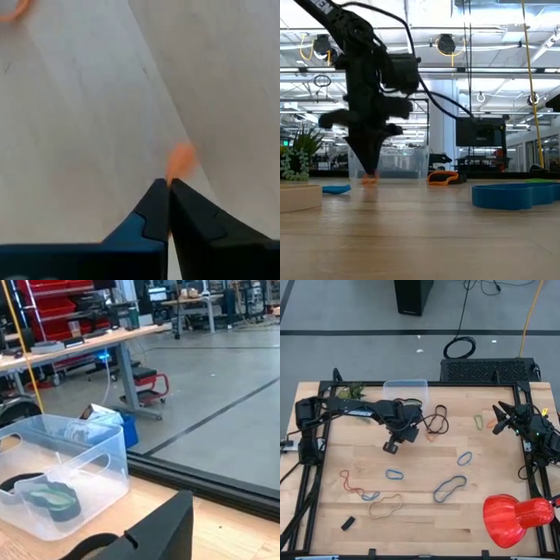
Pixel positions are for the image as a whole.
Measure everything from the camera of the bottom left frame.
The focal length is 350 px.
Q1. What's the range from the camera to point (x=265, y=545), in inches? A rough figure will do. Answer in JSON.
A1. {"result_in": 12}

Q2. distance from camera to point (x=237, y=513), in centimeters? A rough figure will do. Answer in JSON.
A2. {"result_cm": 35}

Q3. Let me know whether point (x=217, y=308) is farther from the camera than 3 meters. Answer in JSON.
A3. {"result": true}

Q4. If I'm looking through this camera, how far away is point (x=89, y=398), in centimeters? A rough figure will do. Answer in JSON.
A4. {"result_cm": 368}

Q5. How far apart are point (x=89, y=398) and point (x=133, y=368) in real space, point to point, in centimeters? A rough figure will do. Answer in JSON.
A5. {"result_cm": 53}

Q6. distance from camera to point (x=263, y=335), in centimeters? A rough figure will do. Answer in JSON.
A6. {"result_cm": 514}

